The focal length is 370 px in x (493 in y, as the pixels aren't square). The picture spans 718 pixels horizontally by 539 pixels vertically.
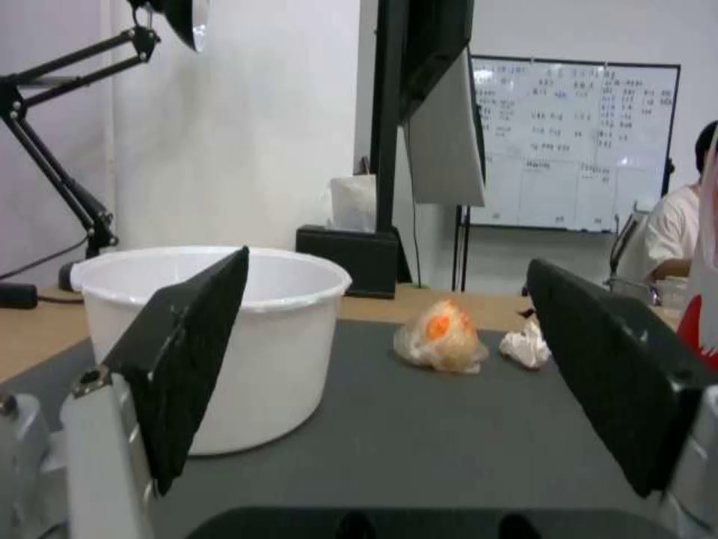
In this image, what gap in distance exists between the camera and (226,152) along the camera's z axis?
81.1 centimetres

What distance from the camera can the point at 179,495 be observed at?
0.754 feet

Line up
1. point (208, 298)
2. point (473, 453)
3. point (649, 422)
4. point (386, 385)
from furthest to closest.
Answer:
point (386, 385) → point (473, 453) → point (208, 298) → point (649, 422)

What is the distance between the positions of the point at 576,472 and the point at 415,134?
6.065 ft

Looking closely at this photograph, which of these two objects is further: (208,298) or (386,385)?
(386,385)

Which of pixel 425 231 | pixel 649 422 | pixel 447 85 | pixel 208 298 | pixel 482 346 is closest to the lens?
pixel 649 422

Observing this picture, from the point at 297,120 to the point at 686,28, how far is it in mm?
3350

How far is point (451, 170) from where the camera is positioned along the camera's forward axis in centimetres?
190.5

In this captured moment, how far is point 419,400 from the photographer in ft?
1.182

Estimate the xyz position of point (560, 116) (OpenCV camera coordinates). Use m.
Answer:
(1.539, -0.888, 2.754)

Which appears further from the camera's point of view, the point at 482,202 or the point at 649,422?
the point at 482,202

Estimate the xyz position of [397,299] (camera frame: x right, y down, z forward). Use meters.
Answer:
(0.076, 0.041, 0.713)

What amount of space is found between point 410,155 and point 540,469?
75.00 inches

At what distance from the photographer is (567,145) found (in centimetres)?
279.2

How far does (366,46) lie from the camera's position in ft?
9.417

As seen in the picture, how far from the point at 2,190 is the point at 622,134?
11.503ft

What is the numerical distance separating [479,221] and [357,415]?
9.085ft

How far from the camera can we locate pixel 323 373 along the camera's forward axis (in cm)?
31.4

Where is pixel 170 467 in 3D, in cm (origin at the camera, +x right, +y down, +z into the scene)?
(-4.5, 3.5, 8.6)

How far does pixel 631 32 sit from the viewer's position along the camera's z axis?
8.824 feet

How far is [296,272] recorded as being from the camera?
0.417m

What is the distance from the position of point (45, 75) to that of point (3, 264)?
381 mm

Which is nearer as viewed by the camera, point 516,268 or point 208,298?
point 208,298
